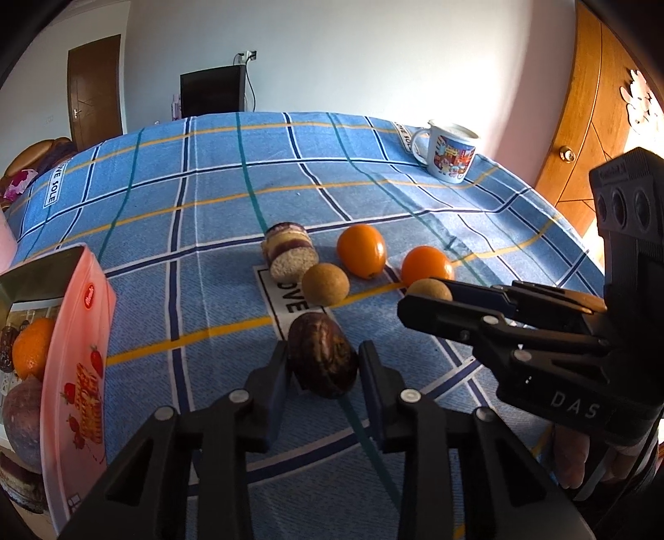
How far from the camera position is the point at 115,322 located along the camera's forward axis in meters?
0.122

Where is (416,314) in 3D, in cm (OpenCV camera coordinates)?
(4.5, 1.5, 11.8)

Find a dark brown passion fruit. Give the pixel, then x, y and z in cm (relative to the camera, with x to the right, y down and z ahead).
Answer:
(322, 359), at (-0.1, 3.0, 9.9)

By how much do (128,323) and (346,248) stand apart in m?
0.154

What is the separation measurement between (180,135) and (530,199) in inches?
22.04

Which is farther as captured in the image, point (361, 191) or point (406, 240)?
point (361, 191)

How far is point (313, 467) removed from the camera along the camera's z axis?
0.299 feet

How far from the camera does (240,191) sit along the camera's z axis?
24.7cm

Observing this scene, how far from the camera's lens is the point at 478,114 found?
29.01 inches

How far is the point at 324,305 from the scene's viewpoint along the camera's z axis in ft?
0.502

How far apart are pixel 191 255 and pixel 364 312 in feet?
0.429

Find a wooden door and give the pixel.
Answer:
[589,124]

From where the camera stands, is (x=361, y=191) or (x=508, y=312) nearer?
(x=508, y=312)

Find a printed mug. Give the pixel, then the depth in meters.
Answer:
(450, 153), 0.339 meters

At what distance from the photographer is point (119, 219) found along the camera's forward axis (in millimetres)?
195

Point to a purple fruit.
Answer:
[21, 419]

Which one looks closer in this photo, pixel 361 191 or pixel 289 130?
pixel 361 191

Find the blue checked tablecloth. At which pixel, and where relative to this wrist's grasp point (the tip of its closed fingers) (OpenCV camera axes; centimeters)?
(208, 224), offset (-10.0, -8.6, 6.8)

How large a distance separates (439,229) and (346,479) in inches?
9.24

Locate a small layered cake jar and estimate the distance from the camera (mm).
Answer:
[289,256], 150 mm

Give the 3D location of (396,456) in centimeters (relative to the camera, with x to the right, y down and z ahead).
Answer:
(3.5, 8.3, 9.8)

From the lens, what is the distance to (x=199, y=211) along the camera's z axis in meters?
0.213

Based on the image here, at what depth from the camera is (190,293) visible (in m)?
0.149
